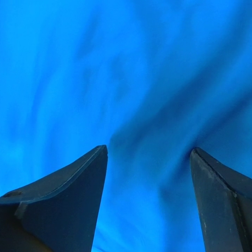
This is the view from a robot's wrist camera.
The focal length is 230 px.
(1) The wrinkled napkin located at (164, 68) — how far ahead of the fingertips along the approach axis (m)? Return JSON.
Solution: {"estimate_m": 0.032}
